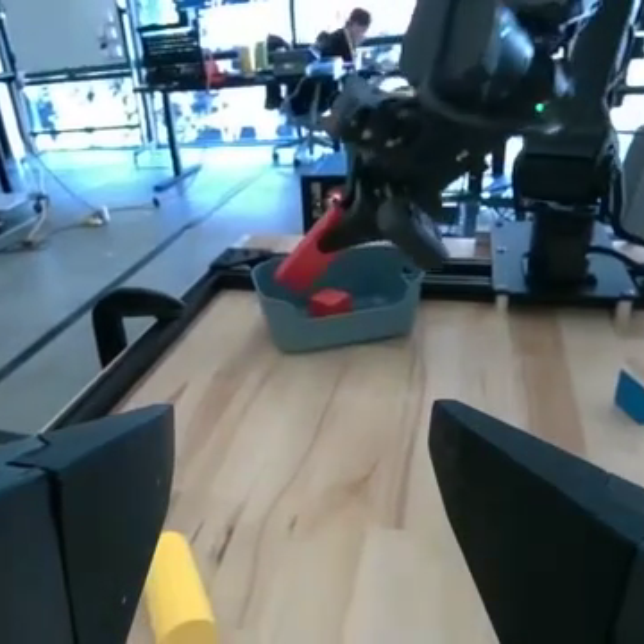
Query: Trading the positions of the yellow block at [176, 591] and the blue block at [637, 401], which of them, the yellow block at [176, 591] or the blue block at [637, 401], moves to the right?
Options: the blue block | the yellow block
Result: the yellow block
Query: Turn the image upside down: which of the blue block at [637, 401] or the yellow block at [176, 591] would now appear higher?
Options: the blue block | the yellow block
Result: the yellow block
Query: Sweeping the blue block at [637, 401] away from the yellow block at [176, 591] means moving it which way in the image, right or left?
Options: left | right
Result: right
